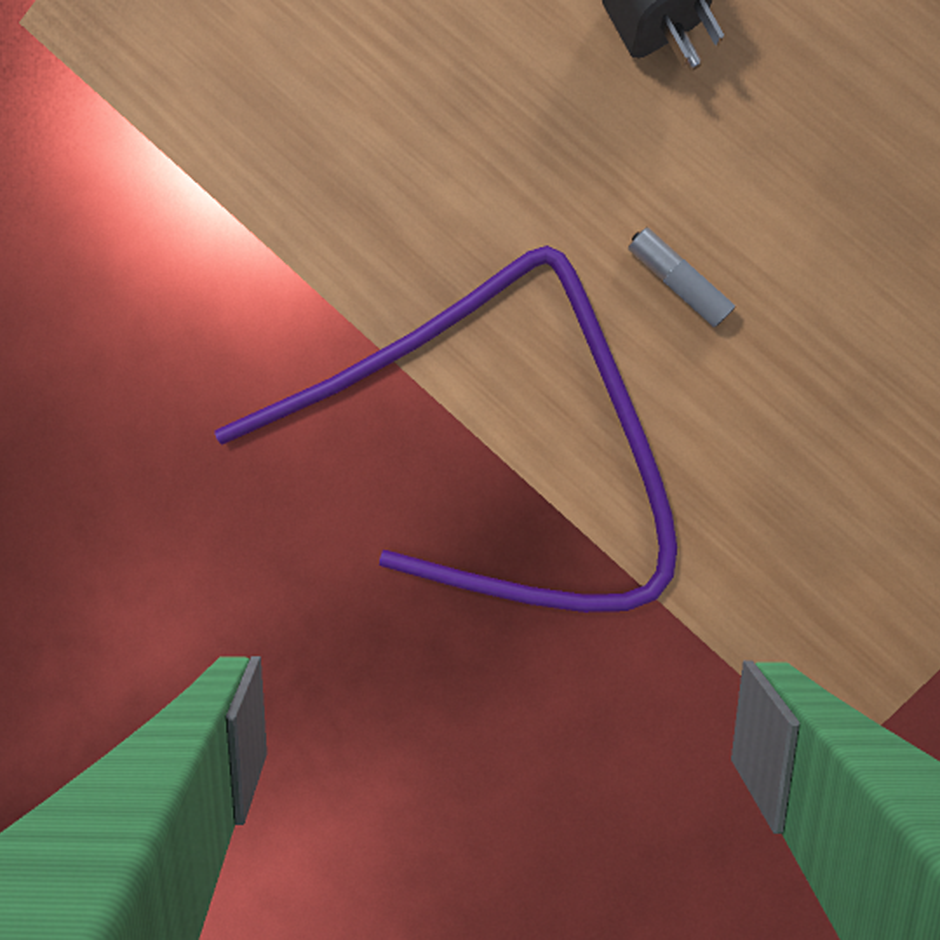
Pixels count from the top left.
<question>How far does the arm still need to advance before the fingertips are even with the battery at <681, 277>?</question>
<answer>~19.7 centimetres</answer>
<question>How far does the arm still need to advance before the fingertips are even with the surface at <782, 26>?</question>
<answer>~22.7 centimetres</answer>
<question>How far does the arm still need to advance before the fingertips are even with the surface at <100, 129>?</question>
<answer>~25.5 centimetres</answer>
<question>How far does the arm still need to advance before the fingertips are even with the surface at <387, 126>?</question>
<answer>~23.7 centimetres</answer>
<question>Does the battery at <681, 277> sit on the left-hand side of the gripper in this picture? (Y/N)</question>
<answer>N</answer>
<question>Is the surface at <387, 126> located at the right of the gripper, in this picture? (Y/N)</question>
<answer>N</answer>
